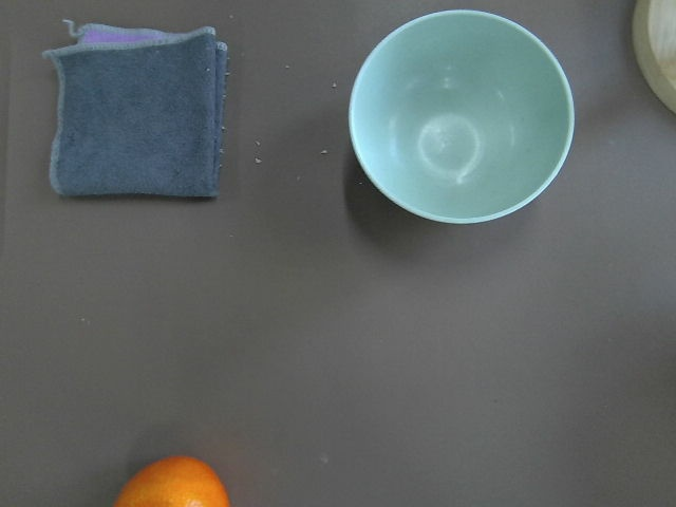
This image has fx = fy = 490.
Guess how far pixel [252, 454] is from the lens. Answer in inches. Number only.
13.5

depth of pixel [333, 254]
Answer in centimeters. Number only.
35.2

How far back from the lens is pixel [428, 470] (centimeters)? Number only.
33.3

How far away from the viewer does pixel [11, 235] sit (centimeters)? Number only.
37.3

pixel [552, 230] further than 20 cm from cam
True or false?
True.

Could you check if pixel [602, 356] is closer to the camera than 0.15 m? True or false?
False.

